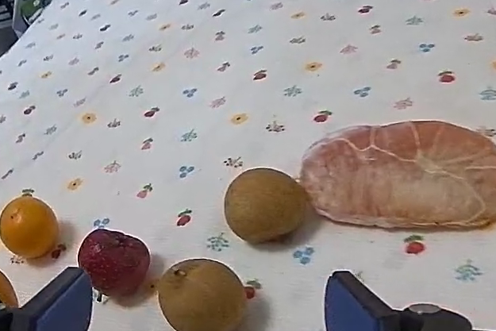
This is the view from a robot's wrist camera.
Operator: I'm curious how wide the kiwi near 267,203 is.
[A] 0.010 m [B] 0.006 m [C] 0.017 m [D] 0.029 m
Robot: D
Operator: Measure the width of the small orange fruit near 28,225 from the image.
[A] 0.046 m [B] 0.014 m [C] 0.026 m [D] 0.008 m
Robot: C
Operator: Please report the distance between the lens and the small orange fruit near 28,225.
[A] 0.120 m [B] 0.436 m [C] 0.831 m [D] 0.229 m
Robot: D
